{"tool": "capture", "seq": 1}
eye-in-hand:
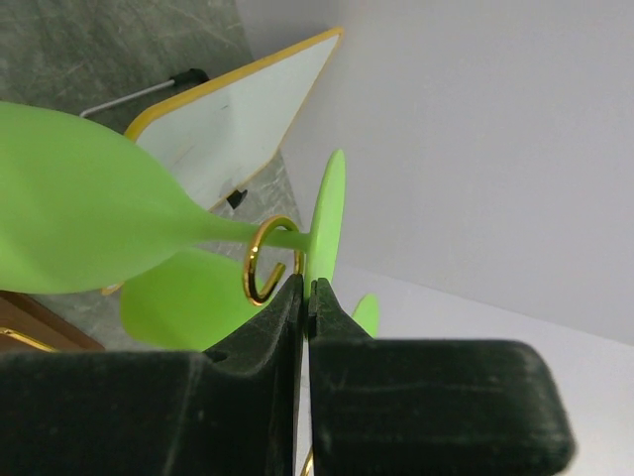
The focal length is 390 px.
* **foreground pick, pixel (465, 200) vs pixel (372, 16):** pixel (372, 16)
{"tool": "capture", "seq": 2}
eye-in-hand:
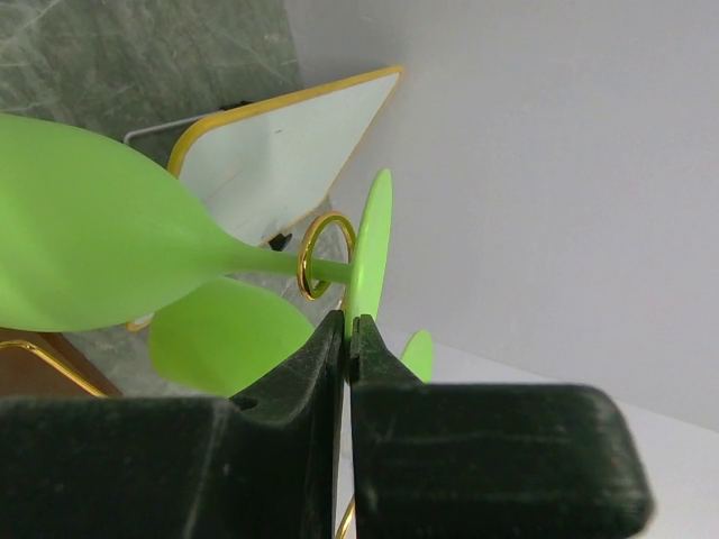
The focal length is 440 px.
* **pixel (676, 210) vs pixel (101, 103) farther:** pixel (676, 210)
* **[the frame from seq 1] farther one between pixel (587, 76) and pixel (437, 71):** pixel (437, 71)
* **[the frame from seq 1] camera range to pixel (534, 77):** 14.8 inches
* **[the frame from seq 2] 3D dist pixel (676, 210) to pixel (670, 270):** 3.0 inches
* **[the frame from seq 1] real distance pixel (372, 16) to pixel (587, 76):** 8.4 inches
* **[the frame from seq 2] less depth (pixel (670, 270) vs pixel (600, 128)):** pixel (600, 128)
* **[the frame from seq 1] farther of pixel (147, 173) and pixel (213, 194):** pixel (213, 194)
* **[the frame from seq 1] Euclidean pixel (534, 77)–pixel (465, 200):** 7.5 inches
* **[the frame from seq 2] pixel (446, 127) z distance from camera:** 18.9 inches
